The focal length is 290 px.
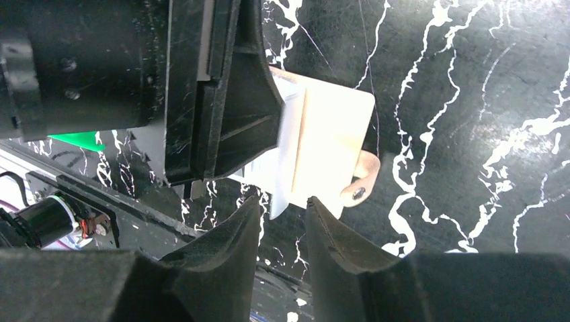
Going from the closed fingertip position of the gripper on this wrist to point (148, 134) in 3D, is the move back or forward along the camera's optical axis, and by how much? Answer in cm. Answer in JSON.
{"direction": "back", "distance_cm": 3.4}

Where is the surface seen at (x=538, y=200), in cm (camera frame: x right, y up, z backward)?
(15.0, -2.1, -17.0)

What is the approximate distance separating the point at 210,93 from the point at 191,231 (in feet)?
0.865

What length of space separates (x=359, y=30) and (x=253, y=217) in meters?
0.131

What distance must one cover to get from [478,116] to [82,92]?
190 mm

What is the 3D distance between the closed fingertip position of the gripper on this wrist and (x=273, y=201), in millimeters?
99

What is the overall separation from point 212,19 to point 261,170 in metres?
0.155

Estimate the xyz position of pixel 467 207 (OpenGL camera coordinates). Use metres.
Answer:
(0.119, -0.029, -0.190)

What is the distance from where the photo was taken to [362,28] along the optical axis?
174mm

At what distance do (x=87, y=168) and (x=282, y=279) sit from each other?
0.968 ft

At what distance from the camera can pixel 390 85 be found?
180 mm

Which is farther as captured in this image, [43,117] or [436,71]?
[436,71]

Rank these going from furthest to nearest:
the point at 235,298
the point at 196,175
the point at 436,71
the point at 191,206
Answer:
the point at 191,206 → the point at 436,71 → the point at 196,175 → the point at 235,298

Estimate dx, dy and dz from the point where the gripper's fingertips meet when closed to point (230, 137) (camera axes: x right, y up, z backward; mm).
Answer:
(-27, 33, -5)

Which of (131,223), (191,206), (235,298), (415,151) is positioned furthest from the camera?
(131,223)

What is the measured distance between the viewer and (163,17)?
9.1 centimetres

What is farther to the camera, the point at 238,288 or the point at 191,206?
the point at 191,206

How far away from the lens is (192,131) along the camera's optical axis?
0.386 feet

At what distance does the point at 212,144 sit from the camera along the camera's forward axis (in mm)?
123

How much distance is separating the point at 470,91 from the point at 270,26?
131 millimetres

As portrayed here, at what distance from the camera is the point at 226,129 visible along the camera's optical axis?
13.9 centimetres

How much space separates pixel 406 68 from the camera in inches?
6.80

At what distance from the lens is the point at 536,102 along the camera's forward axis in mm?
152

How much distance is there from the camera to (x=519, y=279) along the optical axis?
0.031 m

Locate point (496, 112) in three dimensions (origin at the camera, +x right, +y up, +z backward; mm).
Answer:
(118, 29, -162)

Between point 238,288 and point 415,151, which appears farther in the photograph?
point 415,151

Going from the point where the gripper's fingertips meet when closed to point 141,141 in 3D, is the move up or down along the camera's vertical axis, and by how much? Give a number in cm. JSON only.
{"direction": "up", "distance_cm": 2.8}
